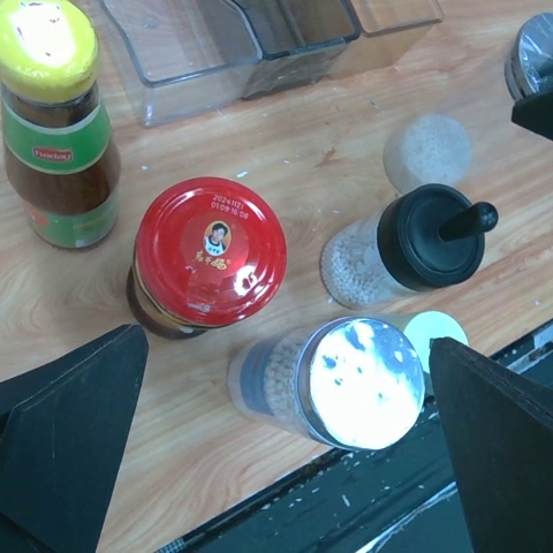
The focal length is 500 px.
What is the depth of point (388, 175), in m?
0.413
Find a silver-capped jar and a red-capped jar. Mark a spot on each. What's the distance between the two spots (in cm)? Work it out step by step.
Silver-capped jar: at (327, 380), depth ≈ 20.7 cm
Red-capped jar: at (209, 256), depth ≈ 21.2 cm
Offset across the image ≈ 7.2 cm
Depth offset = 21.2 - 20.7 = 0.5 cm
Total distance = sqrt(offset across the image^2 + depth offset^2) = sqrt(7.2^2 + 0.5^2) = 7.2 cm
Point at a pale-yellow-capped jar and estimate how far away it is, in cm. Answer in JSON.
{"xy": [39, 33], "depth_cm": 15.0}
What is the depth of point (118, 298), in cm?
32.7
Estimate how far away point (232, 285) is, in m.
0.213
